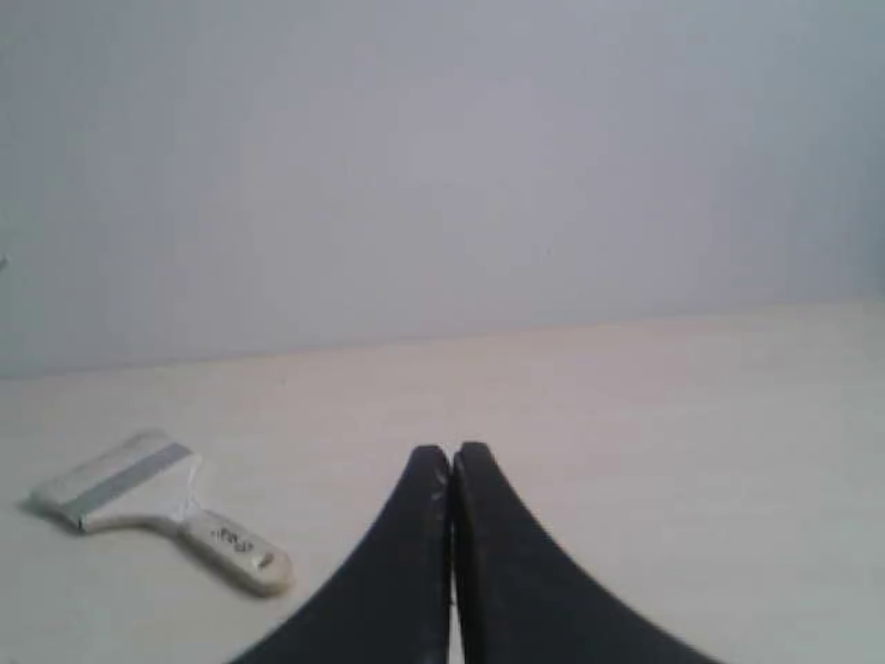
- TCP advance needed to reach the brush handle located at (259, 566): 9.7 in
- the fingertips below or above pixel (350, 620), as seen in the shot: above
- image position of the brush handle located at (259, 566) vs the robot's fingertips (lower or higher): lower
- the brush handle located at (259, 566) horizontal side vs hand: left
